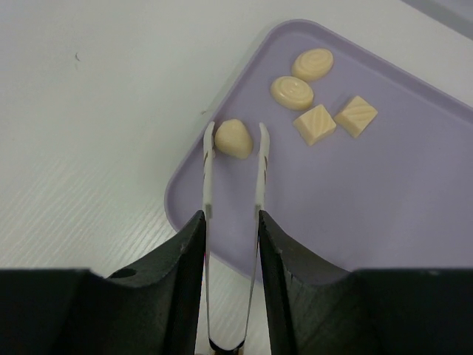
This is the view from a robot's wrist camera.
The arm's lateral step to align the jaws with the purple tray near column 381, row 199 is 126 millimetres right.
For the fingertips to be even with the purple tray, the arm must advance 63 millimetres.
